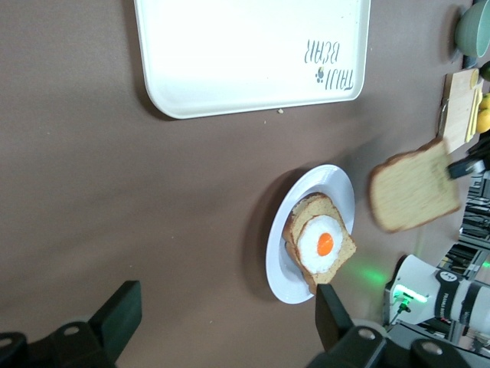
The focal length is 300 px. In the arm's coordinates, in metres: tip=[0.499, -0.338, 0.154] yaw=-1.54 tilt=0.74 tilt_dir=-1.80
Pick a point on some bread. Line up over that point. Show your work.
Bread: pixel (315, 205)
Spot straight below the gripper: (123, 222)
Offset right in the image ≈ 0.274 m
Offset up in the image ≈ -0.042 m, after correcting for the viewing angle (in raw pixels, the point is above the landing spot)
Image right, in the arm's axes = (cos(yaw), sin(yaw)) = (cos(-1.54), sin(-1.54)) = (0.031, -1.000)
Image up, in the arm's axes = (-sin(yaw), cos(yaw)) = (1.000, 0.031)
Move = offset right * image right + offset up * image up = 0.274 * (0.031, -1.000) + (-0.042) * (1.000, 0.031) = (-0.034, -0.275) m
Target = tip + move = (0.499, -0.338) + (-0.034, -0.275) = (0.465, -0.613) m
Length of the move = sqrt((-0.034)^2 + (-0.275)^2) = 0.277 m
Lined up to begin with (within 0.02 m)? 0.277 >= 0.02, so no
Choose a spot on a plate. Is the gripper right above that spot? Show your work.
Plate: pixel (327, 179)
Spot straight below the gripper: (123, 222)
Offset right in the image ≈ 0.291 m
Offset up in the image ≈ -0.005 m, after correcting for the viewing angle (in raw pixels, the point is above the landing spot)
Image right, in the arm's axes = (cos(yaw), sin(yaw)) = (cos(-1.54), sin(-1.54)) = (0.031, -1.000)
Image up, in the arm's axes = (-sin(yaw), cos(yaw)) = (1.000, 0.031)
Move = offset right * image right + offset up * image up = 0.291 * (0.031, -1.000) + (-0.005) * (1.000, 0.031) = (0.004, -0.291) m
Target = tip + move = (0.499, -0.338) + (0.004, -0.291) = (0.503, -0.629) m
Length of the move = sqrt(0.004^2 + (-0.291)^2) = 0.291 m
Lined up (within 0.02 m)? 0.291 >= 0.02, so no
